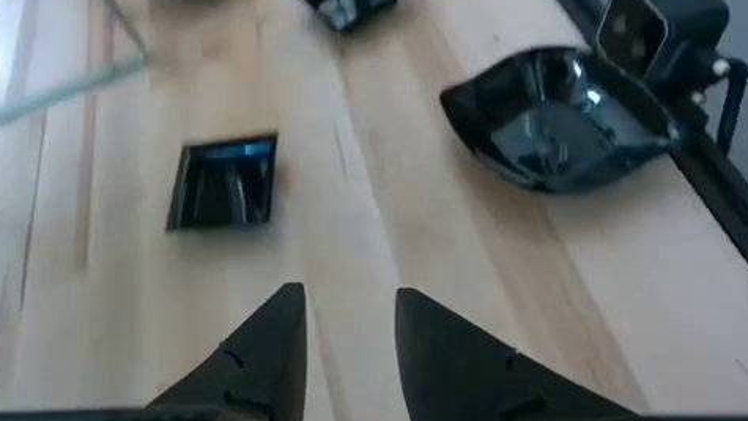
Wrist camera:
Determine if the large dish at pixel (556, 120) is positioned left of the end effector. No
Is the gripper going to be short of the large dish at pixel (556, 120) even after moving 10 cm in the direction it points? Yes
